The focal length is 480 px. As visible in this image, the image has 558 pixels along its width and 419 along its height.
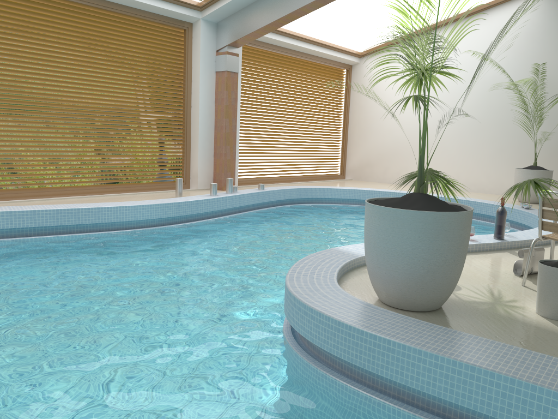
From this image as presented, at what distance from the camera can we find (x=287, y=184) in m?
10.9

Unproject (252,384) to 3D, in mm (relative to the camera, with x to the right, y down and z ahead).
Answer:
(-141, 913, 2525)

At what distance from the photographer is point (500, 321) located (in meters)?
2.87

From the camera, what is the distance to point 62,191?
7303 mm

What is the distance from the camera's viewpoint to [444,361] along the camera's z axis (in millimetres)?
2185

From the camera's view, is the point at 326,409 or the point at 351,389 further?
the point at 351,389

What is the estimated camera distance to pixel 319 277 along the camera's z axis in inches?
131

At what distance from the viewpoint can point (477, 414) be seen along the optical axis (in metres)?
2.22

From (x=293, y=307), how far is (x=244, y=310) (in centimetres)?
76

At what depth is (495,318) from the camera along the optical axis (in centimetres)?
292

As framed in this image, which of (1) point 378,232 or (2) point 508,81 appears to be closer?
(1) point 378,232

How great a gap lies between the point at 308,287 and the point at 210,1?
21.9 feet

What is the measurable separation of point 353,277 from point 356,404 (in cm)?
137

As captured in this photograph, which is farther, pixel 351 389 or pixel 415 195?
pixel 415 195

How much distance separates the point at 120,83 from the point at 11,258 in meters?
4.20

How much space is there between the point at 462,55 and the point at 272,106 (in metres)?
4.43

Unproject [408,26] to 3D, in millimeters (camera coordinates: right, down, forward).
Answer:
(768, -1085, 2867)

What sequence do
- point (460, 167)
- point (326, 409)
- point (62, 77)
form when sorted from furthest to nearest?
point (460, 167) → point (62, 77) → point (326, 409)

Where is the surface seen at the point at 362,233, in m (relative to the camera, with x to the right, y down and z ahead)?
(1.18, 0.34, 6.86)

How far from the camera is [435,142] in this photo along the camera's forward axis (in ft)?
37.6

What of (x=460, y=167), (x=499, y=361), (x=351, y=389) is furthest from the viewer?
(x=460, y=167)

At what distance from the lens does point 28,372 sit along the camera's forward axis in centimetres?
255

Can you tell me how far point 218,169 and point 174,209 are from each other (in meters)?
2.52
